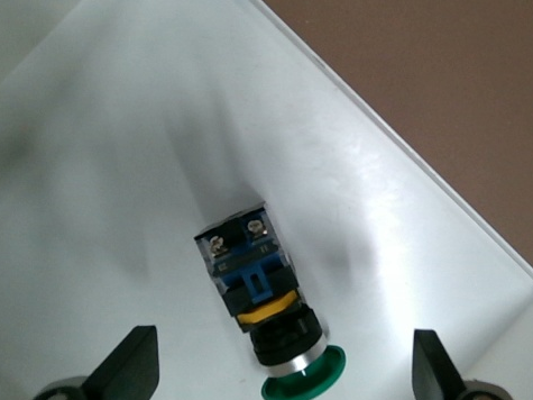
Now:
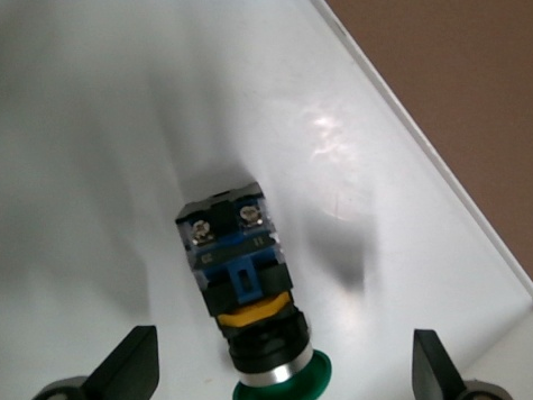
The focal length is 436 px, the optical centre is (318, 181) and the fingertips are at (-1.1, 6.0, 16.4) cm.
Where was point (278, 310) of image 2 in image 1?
[286, 306]
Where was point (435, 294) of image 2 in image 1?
[440, 288]
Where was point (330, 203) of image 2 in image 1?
[332, 212]
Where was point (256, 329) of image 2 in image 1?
[271, 325]
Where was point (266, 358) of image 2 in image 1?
[283, 351]
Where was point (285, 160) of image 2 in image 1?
[287, 179]
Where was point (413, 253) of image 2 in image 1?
[413, 250]
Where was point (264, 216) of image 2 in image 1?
[268, 227]
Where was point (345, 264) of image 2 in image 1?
[351, 264]
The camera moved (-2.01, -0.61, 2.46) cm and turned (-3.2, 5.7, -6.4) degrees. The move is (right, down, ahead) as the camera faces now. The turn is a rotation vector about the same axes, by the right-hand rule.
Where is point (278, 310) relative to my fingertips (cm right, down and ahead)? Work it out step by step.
Same point in image 1: (286, 306)
Lens distortion: small
Corrected for the turn = (286, 306) rotated by (3.2, -5.7, 6.4) degrees = (230, 275)
Parallax in x = 230 − 278 = -48 px
Pixels from centre = 230 − 318 = -88 px
Depth = (focal length × move right − pixels from centre × move ahead) / parallax = (436 × (-2.01) − (-88) × 2.46) / (-48) = (-876.36 − (-216.48)) / (-48) = -659.88 / (-48) = 13.7 cm
Right of the camera = (x − centre x) × depth / focal length = (278 − 318) × 13.7 / 436 = -1.3 cm
Down from the camera = (y − centre y) × depth / focal length = (310 − 181) × 13.7 / 436 = 4.1 cm
From the fingertips = (right, down, depth) − fingertips = (-1.3, 4.1, 13.7) − (-1.1, 6.0, 16.4) = (-0.2, -1.9, -2.7) cm
If I closed now, would that point be between the fingertips? no
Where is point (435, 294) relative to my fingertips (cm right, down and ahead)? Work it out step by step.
Same point in image 1: (440, 288)
Lens distortion: small
Corrected for the turn = (440, 288) rotated by (3.2, -5.7, 6.4) degrees = (382, 271)
Parallax in x = 382 − 435 = -53 px
Pixels from centre = 382 − 318 = 64 px
Depth = (focal length × move right − pixels from centre × move ahead) / parallax = (436 × (-2.01) − 64 × 2.46) / (-53) = (-876.36 − 157.44) / (-53) = -1033.8 / (-53) = 19.5 cm
Right of the camera = (x − centre x) × depth / focal length = (435 − 318) × 19.5 / 436 = 5.2 cm
Down from the camera = (y − centre y) × depth / focal length = (294 − 181) × 19.5 / 436 = 5.1 cm
From the fingertips = (right, down, depth) − fingertips = (5.2, 5.1, 19.5) − (-1.1, 6.0, 16.4) = (6.3, -0.9, 3.1) cm
If I closed now, would that point be between the fingertips? no
